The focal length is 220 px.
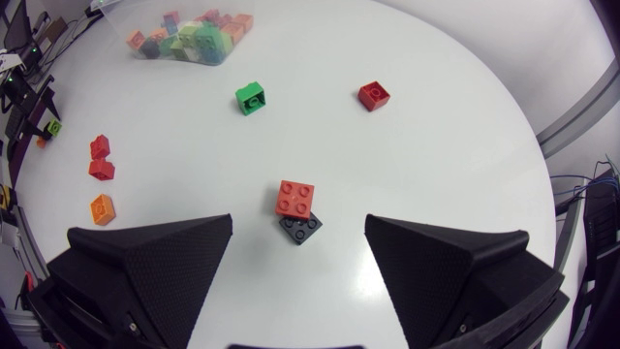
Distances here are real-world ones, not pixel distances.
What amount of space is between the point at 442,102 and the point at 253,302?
0.401 meters

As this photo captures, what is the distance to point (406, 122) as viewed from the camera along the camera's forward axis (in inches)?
11.33

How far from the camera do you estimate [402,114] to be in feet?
0.960

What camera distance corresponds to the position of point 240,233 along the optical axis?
222mm

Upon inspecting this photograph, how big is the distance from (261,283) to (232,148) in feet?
0.523

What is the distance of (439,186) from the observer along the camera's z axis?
0.253 meters

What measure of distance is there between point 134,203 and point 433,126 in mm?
437

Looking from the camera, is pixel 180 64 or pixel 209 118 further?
pixel 180 64

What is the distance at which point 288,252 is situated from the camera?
0.714 ft

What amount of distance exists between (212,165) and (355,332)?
254 millimetres

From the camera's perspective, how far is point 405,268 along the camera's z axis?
0.250ft

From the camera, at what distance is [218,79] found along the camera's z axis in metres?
0.302

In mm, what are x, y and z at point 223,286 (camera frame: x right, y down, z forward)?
(-83, 131, 198)

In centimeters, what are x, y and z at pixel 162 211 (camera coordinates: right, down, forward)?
(-16.8, 5.8, 22.4)

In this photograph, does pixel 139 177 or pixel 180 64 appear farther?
pixel 180 64

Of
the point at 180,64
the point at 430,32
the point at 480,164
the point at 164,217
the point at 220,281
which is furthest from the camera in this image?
the point at 430,32

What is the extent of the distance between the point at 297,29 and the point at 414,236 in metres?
0.401

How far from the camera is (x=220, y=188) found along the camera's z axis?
0.240 meters

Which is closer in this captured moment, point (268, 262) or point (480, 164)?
point (268, 262)

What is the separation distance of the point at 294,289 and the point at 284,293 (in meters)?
0.012

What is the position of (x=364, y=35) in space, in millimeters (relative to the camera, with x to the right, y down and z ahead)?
(123, -249, 364)

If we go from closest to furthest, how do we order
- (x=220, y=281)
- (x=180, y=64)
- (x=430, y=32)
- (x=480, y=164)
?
(x=220, y=281) < (x=480, y=164) < (x=180, y=64) < (x=430, y=32)

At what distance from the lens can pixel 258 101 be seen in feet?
0.928
